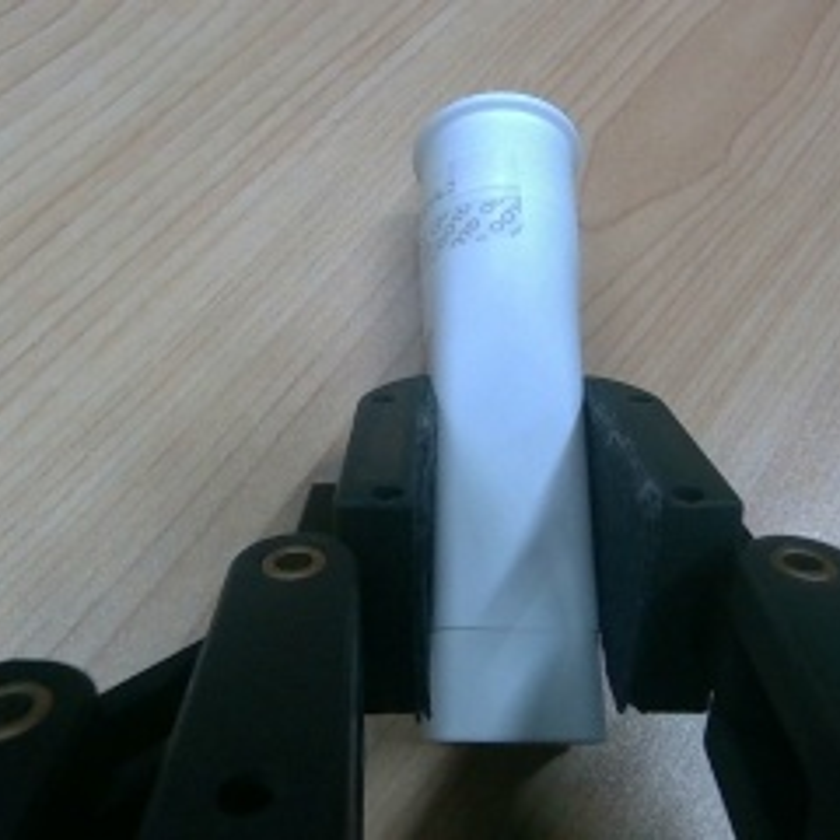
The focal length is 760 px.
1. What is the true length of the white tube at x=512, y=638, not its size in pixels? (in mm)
79 millimeters
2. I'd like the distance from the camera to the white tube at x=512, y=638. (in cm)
8.3 centimeters
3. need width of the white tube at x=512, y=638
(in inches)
0.7 inches
